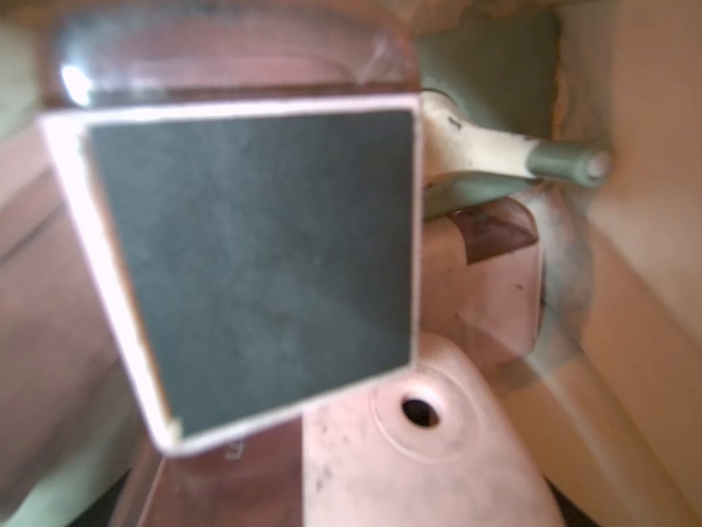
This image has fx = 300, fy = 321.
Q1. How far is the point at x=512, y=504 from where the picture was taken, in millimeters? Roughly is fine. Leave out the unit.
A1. 50

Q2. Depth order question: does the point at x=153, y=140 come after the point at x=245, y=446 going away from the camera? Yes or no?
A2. no

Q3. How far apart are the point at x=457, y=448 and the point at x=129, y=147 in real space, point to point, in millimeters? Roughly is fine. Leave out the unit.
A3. 72

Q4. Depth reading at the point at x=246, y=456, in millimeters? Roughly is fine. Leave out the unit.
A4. 61

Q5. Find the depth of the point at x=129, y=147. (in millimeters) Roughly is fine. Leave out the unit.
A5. 41

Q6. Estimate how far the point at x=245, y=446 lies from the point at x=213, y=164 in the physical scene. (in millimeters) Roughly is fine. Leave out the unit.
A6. 54

